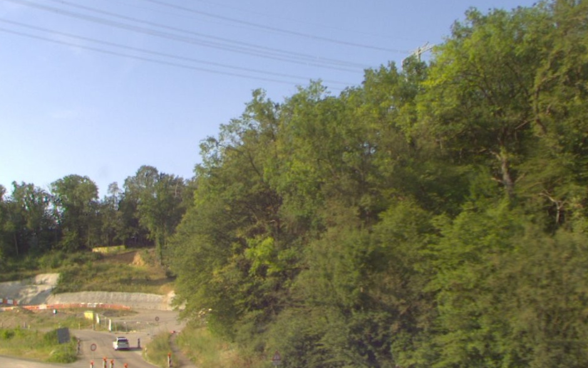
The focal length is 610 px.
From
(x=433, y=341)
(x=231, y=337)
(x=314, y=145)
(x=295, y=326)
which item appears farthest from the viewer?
(x=231, y=337)

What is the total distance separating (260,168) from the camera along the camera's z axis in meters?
62.4

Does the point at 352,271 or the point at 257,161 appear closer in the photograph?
the point at 352,271

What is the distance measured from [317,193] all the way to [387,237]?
49.3 ft

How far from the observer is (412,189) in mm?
51091

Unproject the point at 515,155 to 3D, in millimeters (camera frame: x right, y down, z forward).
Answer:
(18161, -2134, 53403)

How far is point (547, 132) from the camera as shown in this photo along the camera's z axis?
46851 millimetres

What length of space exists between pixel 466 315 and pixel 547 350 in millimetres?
4267

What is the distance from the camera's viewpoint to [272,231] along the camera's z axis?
5435 centimetres

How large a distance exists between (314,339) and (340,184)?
438 inches

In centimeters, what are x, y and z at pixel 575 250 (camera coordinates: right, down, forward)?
(1295, 303, 2953)

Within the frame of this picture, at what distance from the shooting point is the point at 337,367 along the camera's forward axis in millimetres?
42451

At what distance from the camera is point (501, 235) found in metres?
37.0

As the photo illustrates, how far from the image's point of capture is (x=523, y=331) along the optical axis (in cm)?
3411

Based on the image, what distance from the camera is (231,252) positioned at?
192ft

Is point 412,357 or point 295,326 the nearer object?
point 412,357

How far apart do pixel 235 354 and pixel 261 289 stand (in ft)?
20.2

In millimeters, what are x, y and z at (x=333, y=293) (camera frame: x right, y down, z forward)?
(2809, 7576, 44134)

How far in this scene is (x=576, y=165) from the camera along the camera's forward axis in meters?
47.4

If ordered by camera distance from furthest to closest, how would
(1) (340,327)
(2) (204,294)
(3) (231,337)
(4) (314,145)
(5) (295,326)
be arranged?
(3) (231,337), (2) (204,294), (4) (314,145), (5) (295,326), (1) (340,327)

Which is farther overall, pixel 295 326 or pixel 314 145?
pixel 314 145

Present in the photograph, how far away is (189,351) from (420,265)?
111ft

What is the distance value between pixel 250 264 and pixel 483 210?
27.7m
